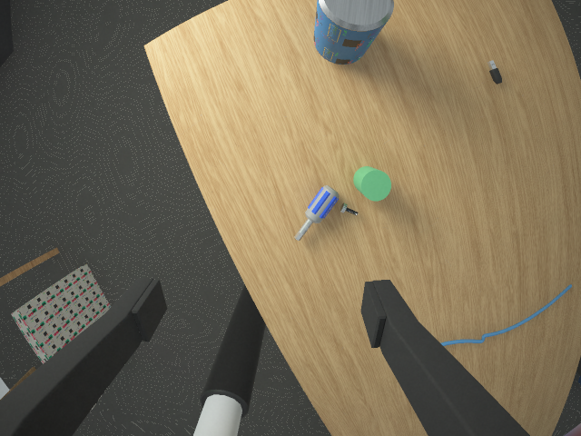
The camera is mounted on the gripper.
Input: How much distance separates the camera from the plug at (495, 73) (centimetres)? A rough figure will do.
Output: Approximately 29 centimetres.
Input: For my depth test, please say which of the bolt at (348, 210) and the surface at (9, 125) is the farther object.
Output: The surface at (9, 125) lies farther out.
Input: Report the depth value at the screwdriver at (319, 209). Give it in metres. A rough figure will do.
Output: Maybe 0.34 metres.
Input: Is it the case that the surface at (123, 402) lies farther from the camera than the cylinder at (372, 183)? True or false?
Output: true
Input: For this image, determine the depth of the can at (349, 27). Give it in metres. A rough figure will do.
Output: The camera is 0.20 metres from the can at (349, 27).
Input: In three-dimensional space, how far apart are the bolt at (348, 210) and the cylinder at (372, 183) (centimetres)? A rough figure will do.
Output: roughly 6 centimetres
